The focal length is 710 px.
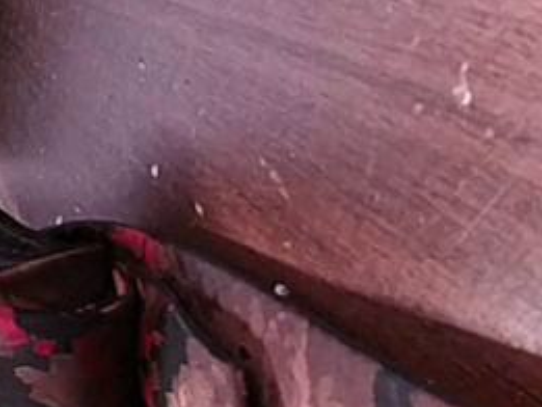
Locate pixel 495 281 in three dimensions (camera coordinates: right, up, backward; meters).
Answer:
(0.031, -0.011, -0.093)

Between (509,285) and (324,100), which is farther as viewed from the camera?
(324,100)

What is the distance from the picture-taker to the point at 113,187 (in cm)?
19.1

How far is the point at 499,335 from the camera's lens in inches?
3.66

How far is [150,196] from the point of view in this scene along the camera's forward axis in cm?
17.3

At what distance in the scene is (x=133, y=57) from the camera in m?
0.180

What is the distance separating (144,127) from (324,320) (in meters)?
0.078

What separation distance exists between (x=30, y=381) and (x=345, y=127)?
3.07 inches

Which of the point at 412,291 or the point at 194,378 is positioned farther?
the point at 194,378

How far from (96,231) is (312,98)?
6.6cm

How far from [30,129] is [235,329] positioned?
0.160 metres

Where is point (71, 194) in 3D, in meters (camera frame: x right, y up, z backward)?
(-0.063, 0.003, -0.218)

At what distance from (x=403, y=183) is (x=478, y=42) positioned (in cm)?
2.5

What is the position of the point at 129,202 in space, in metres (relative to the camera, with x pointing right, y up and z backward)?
(-0.037, 0.000, -0.184)

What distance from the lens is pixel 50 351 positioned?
0.132 m

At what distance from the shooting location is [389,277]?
110mm

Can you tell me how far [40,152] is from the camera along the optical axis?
24.3 centimetres

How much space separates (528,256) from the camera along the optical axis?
0.089 metres

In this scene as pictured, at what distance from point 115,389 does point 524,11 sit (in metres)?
0.107

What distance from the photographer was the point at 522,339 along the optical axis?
9.0cm
